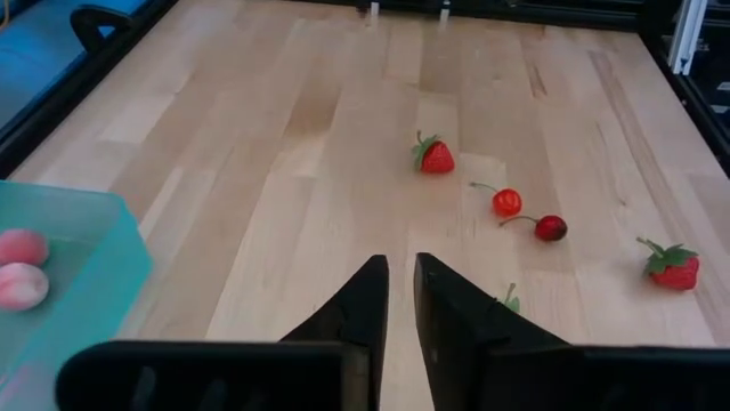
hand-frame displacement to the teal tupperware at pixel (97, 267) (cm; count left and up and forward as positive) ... +18.4, -5.9, +11.0
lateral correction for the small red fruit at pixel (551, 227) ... right
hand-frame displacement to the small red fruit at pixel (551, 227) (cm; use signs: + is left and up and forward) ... -14.7, -6.7, +19.6
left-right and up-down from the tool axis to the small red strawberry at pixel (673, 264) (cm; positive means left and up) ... -22.9, -8.2
